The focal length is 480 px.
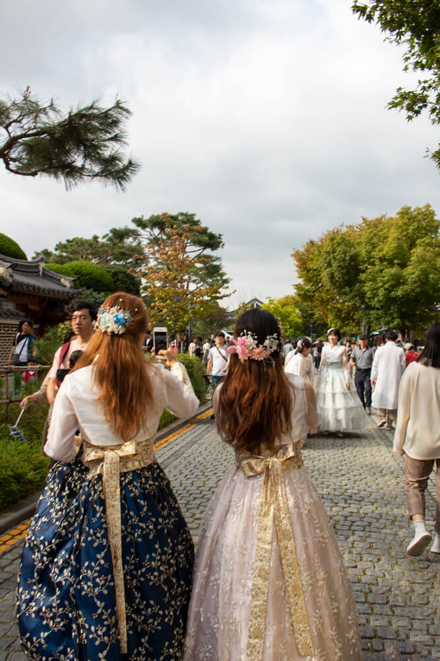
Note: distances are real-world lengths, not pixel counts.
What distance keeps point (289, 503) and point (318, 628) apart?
0.51 metres

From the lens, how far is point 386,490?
5.53 meters

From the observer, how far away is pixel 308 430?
2494 mm

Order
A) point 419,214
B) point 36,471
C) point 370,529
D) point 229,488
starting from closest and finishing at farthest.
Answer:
point 229,488 < point 370,529 < point 36,471 < point 419,214

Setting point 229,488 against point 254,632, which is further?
point 229,488

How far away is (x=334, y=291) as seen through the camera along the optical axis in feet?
95.5

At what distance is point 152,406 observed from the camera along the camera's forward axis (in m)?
2.34

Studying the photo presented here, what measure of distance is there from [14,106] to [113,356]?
7.56 m

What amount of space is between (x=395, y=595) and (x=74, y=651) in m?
2.22

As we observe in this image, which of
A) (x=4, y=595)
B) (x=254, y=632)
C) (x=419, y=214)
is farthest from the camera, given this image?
(x=419, y=214)

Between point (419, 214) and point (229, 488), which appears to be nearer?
point (229, 488)

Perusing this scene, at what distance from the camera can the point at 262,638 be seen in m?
2.02

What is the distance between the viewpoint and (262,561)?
2.13 m

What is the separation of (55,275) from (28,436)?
35.8 feet

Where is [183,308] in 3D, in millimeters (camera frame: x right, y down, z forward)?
(-1987, -1171, 25938)

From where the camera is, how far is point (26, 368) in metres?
6.45

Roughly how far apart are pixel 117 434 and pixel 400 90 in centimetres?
872

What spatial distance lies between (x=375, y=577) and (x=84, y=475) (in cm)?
238

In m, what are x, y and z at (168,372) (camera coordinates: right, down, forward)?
(-0.26, 0.21, 2.45)

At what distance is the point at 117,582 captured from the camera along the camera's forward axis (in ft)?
6.75

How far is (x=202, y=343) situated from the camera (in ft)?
150

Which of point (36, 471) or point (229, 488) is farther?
point (36, 471)

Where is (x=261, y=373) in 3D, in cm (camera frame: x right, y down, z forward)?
(20, 21, 234)
